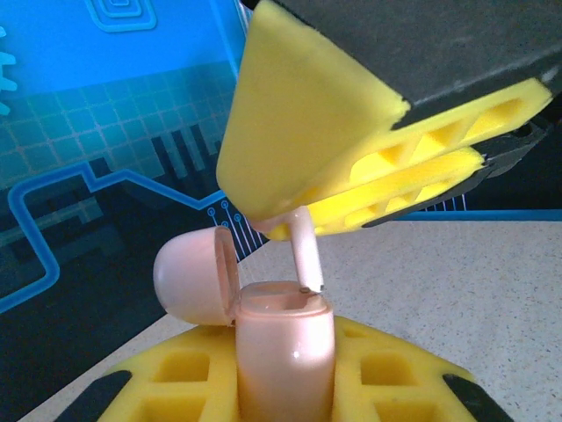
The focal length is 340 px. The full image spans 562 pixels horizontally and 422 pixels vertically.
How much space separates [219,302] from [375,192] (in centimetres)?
4.7

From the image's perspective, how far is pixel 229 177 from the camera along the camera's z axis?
73 mm

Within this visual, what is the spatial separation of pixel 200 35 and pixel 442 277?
62.9cm

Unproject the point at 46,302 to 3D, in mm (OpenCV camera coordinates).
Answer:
(-339, 134, 490)

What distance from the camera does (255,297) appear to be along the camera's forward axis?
0.070 metres

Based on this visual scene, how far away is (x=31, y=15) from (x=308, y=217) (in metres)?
0.623

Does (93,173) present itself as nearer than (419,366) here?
No

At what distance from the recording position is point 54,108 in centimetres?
50.7

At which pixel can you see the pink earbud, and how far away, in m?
[306, 255], 0.074 m

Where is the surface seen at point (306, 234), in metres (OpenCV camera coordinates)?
(0.005, 0.005, 0.075)

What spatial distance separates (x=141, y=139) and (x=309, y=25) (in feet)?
1.987

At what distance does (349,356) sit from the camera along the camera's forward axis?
0.065m

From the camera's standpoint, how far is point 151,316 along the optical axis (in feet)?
1.955

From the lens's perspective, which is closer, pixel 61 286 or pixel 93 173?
pixel 61 286

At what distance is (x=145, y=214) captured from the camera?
0.598 metres

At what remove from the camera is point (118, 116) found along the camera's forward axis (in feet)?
1.878

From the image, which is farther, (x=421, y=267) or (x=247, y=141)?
(x=421, y=267)

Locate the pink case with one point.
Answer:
[285,352]

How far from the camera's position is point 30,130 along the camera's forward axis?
1.591 ft
